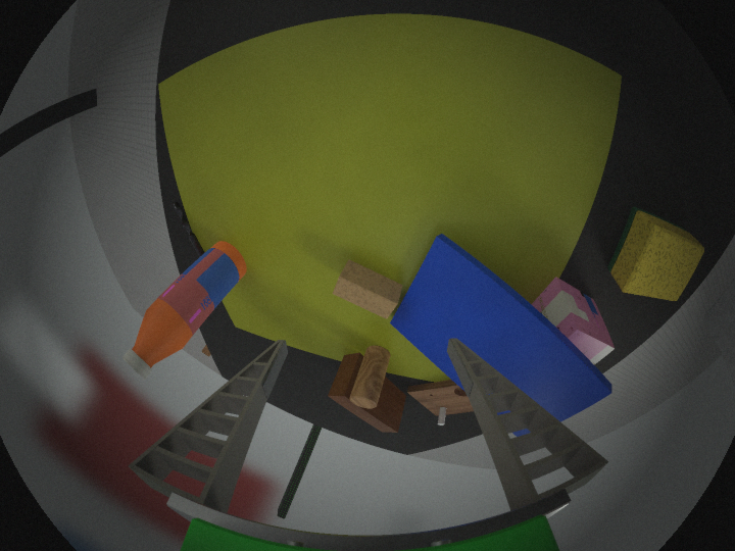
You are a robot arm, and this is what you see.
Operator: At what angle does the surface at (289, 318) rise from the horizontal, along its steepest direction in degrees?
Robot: 0
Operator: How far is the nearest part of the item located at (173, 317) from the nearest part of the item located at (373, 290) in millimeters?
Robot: 121
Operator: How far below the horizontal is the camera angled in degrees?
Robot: 48
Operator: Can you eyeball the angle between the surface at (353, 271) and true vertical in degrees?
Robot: 0
